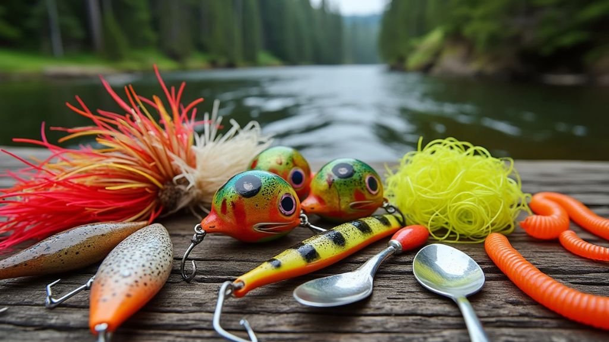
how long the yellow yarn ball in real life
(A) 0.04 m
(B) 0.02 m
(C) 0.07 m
C
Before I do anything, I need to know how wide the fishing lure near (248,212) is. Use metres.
0.03 m.
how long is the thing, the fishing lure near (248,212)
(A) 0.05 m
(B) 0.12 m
A
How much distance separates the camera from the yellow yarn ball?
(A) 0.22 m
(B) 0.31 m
A
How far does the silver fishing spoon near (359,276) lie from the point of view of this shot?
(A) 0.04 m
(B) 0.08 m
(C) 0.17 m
C
